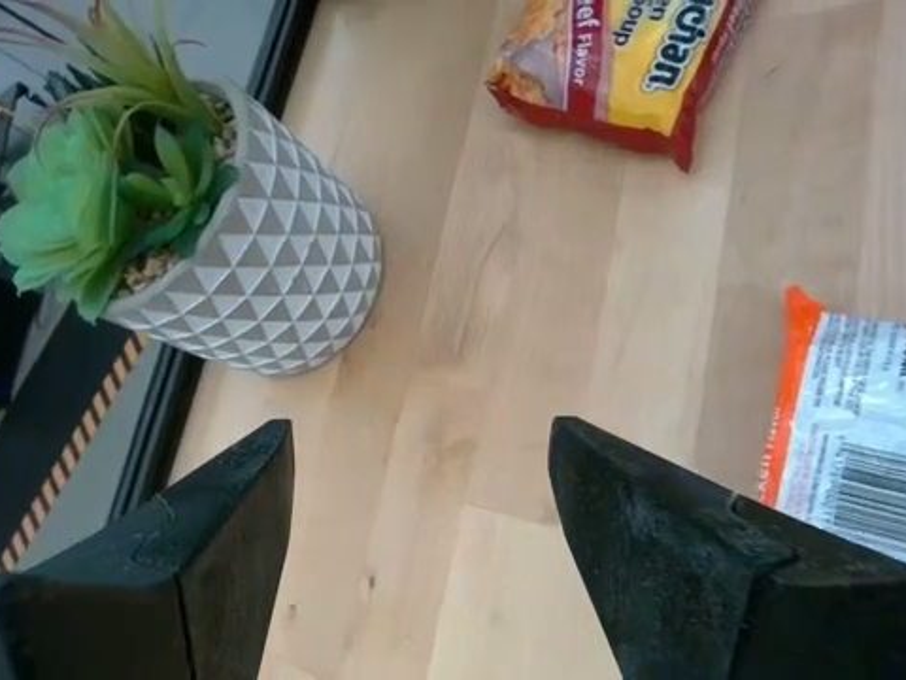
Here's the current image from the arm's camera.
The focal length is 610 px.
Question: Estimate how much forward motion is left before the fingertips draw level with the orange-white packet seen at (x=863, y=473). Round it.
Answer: 0.07 m

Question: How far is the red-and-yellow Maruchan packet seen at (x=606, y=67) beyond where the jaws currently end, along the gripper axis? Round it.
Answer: 0.21 m

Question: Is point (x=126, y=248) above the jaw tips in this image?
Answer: yes

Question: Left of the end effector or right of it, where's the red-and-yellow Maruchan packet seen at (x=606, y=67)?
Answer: right

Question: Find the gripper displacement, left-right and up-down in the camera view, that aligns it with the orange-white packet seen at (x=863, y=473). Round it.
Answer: right 0.15 m, down 0.05 m

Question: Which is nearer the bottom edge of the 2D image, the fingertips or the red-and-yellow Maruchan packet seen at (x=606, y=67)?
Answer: the fingertips

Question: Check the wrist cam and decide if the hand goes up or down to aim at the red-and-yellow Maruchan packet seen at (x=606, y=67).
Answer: up

